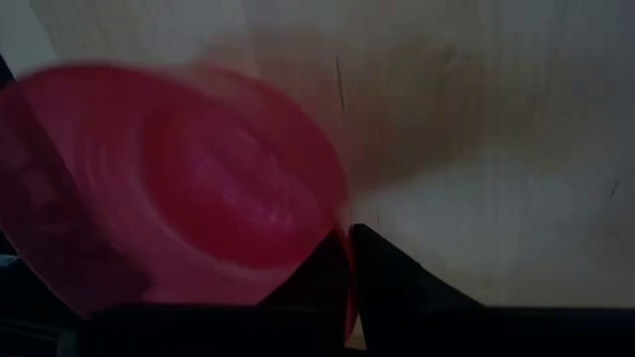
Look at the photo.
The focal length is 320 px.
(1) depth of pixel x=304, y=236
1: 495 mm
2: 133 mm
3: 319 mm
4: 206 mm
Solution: 2
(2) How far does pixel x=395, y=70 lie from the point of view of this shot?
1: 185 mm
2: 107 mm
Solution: 2
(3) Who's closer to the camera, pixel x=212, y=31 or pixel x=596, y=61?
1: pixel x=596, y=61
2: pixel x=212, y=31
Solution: 1
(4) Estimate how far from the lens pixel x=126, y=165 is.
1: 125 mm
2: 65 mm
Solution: 1
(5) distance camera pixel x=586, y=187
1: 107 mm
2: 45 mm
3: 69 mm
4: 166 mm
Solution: 1
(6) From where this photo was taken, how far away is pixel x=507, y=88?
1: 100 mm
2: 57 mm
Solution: 1
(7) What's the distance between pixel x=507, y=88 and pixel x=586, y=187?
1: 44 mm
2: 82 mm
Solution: 1
